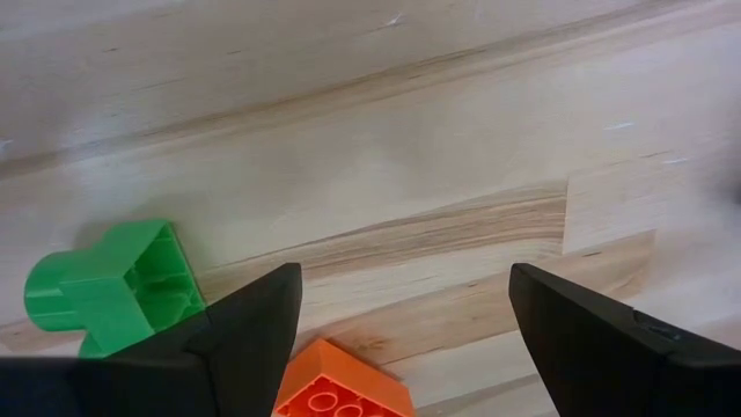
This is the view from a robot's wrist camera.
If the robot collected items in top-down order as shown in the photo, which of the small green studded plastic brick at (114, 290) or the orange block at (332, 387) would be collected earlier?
the small green studded plastic brick
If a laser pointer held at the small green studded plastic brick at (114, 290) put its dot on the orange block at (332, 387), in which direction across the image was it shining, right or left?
right
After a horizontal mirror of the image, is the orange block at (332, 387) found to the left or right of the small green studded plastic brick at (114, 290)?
left
